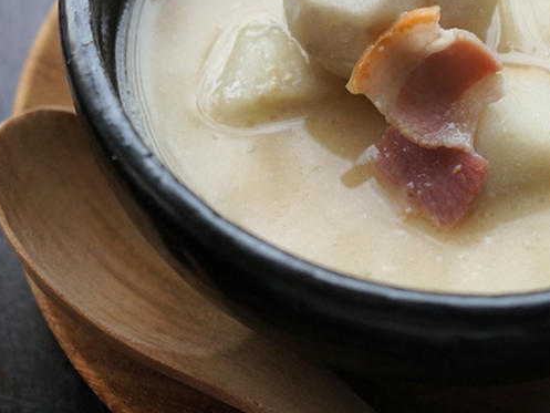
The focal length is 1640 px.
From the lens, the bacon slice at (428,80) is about 11.9 inches away.
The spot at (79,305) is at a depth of 12.0 inches.
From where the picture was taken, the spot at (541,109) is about 12.1 inches away.
